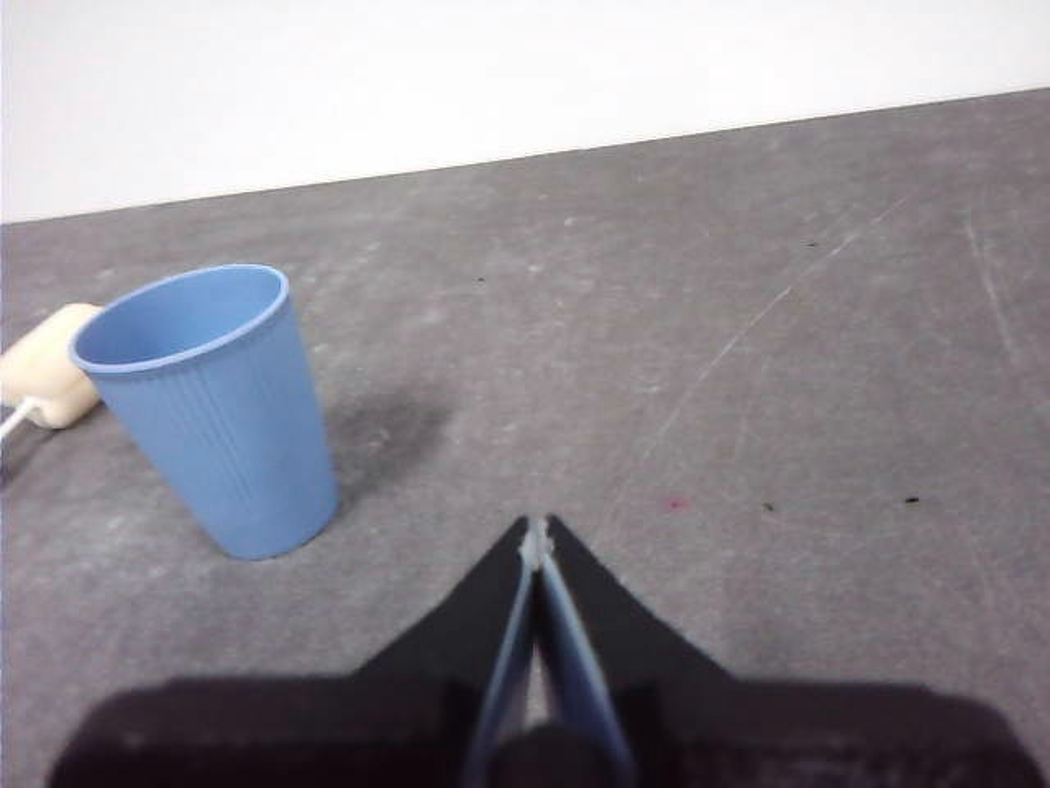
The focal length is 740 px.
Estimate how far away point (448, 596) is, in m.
0.098
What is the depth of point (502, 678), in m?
0.089
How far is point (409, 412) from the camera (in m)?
0.392
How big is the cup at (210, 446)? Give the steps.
Actual span ≈ 12.0 cm
Edge pixels: (169, 278), (238, 557)
Apparent span = √((238 − 169)² + (557 − 278)²) = 287 px
